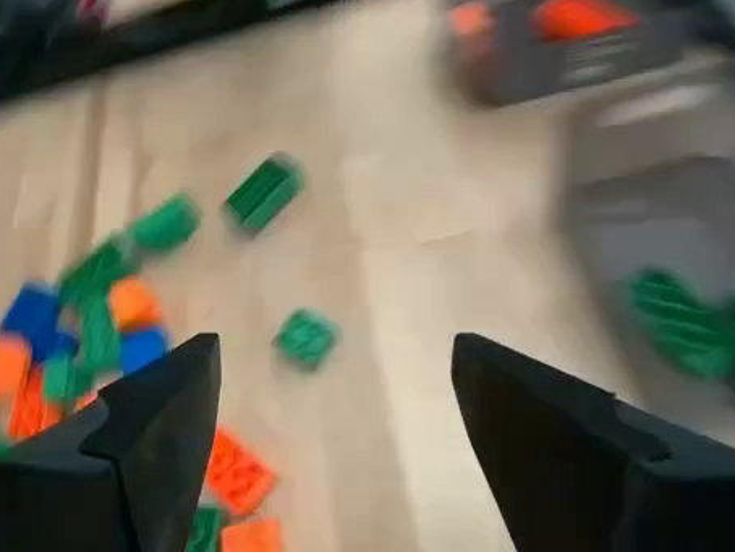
If the camera image is displayed rotated a half-turn, which side, left or right, would the blue brick located at (146, 343) be on relative to the green square block located at (308, 335)?
Answer: right
Suppose the blue brick located at (146, 343) got nudged directly toward the green square block located at (308, 335). Would it move to the left or right in the image?
Answer: right
